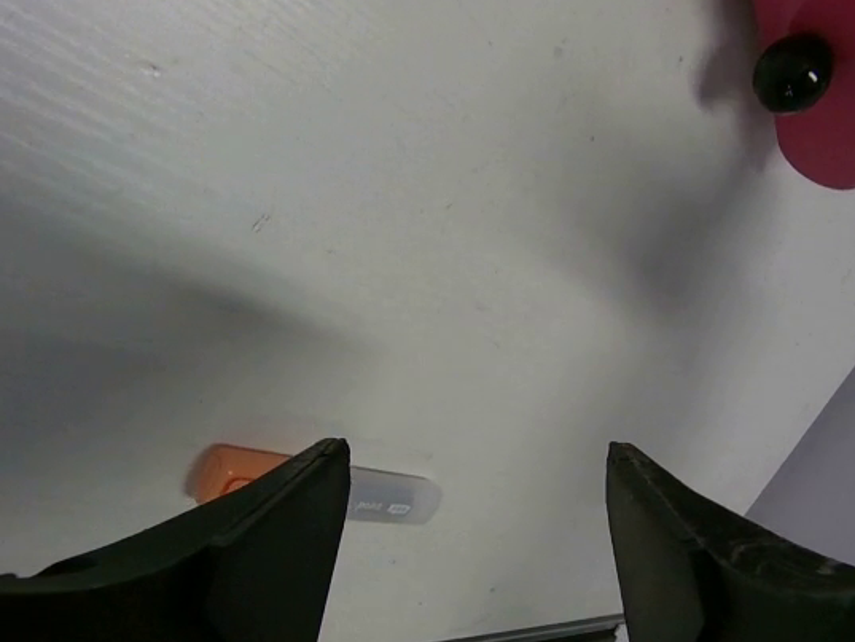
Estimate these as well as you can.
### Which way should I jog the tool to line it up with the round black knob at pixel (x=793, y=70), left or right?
For the round black knob at pixel (x=793, y=70), it's right.

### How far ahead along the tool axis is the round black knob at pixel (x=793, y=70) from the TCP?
17.6 centimetres forward.

